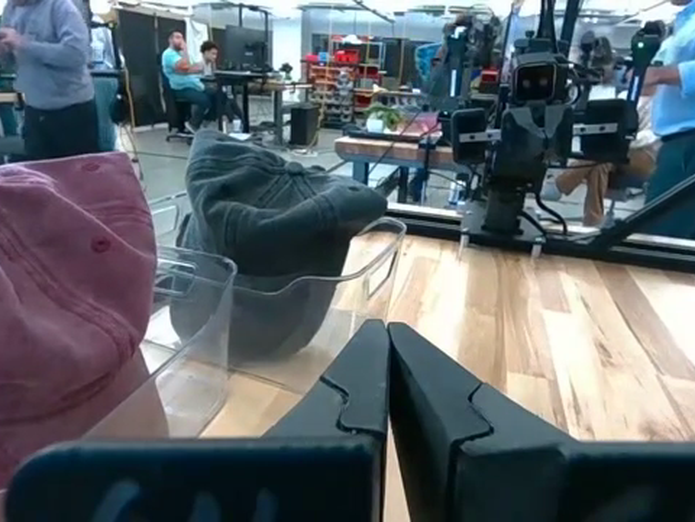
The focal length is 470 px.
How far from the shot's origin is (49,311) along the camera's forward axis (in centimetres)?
22.5

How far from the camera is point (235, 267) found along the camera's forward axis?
39.5 centimetres

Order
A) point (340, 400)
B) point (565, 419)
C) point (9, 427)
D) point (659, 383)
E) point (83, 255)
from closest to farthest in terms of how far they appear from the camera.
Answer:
1. point (340, 400)
2. point (9, 427)
3. point (83, 255)
4. point (565, 419)
5. point (659, 383)

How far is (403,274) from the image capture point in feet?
1.893

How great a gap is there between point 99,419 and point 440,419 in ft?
0.799

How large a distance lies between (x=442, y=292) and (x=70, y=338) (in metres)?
0.397

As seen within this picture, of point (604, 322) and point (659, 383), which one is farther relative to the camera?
point (604, 322)

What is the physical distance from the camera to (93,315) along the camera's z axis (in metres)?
0.240

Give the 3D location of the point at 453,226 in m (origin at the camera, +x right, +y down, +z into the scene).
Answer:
(0.164, -0.052, 0.723)

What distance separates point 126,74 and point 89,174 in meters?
4.462

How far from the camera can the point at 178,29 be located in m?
4.192

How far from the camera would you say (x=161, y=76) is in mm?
4239

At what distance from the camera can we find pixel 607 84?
53.6cm

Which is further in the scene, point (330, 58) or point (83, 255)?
point (330, 58)

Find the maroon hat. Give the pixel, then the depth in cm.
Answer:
[10,313], 20.8 cm

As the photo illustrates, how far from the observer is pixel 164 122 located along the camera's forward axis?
4363 millimetres

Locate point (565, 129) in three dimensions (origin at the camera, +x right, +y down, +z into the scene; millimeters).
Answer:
(246, -148, 526)

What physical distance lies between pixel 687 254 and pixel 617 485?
796 mm
